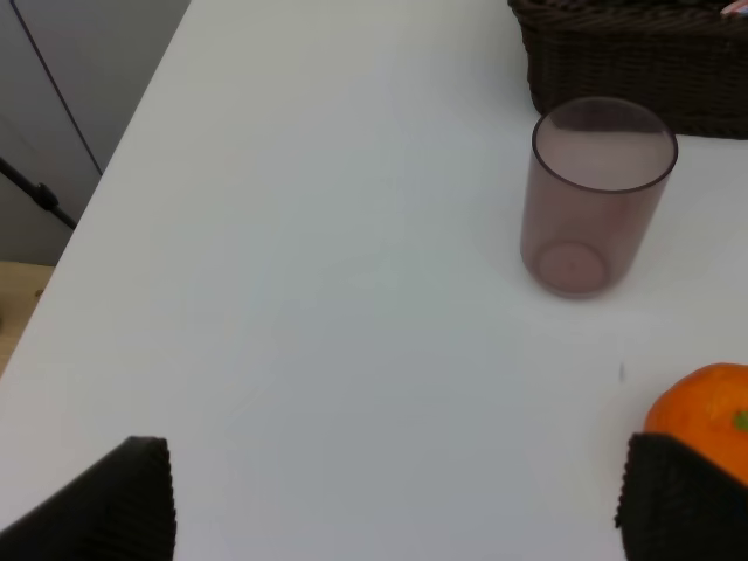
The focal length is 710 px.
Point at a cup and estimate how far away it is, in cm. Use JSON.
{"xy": [598, 194], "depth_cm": 33.8}
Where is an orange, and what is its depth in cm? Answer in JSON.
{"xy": [703, 416], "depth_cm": 31.8}
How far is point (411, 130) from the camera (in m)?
0.499
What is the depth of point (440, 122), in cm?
50.3
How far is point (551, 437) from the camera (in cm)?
37.0
